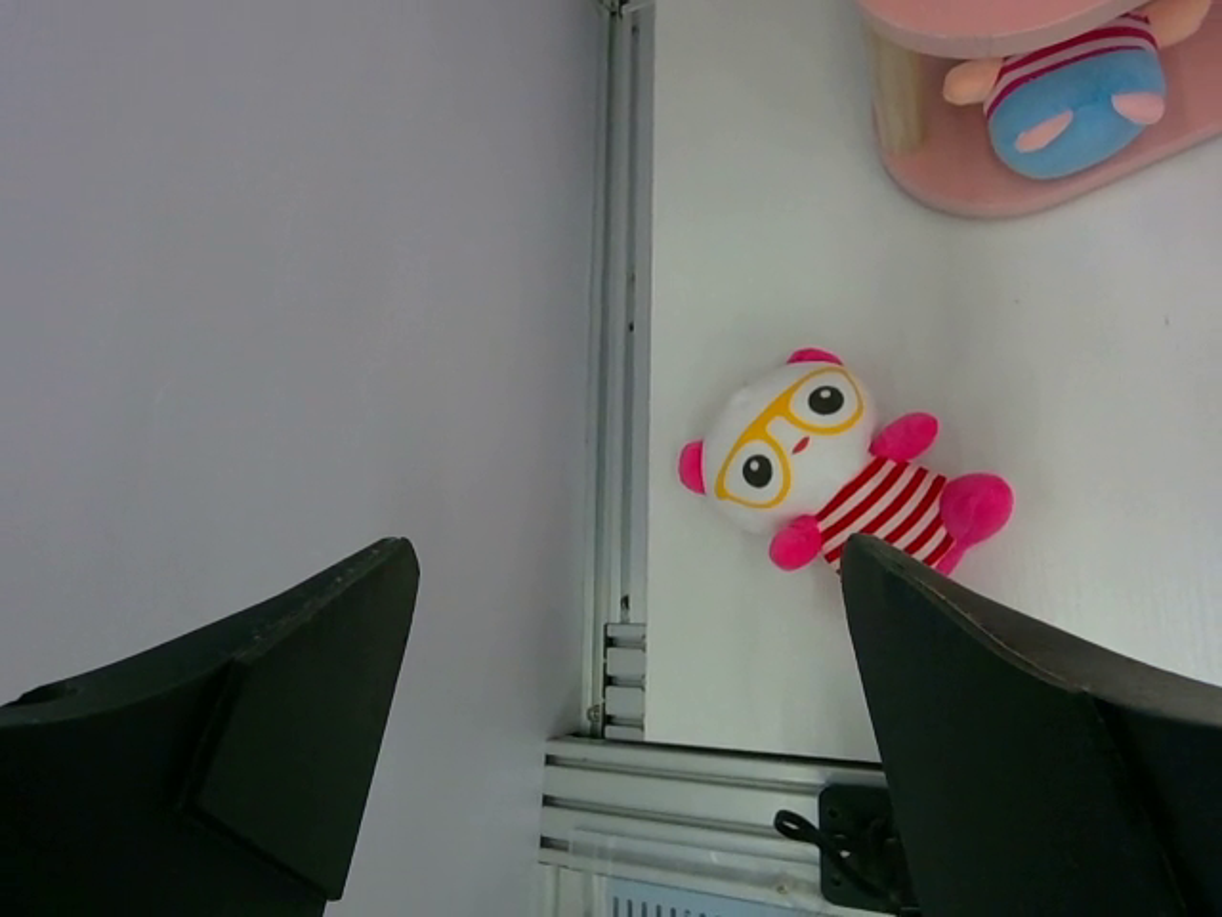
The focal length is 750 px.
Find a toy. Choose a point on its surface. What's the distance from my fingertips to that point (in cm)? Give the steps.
Where the fingertips would meet: pixel (625, 556), depth ≈ 14.9 cm
Toy: pixel (795, 463), depth ≈ 45.6 cm
Ahead = object depth − fingertip depth = 45.6 − 14.9 = 30.7 cm
Right of the fingertips ≈ 10.5 cm
Down from the fingertips ≈ -1.7 cm
Straight-line distance = √(ahead² + right² + down²) = √(30.7² + 10.5² + (-1.7)²) = 32.5 cm
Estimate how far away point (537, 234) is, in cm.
62.1
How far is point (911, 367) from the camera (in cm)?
51.8
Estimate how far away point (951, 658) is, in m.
0.10
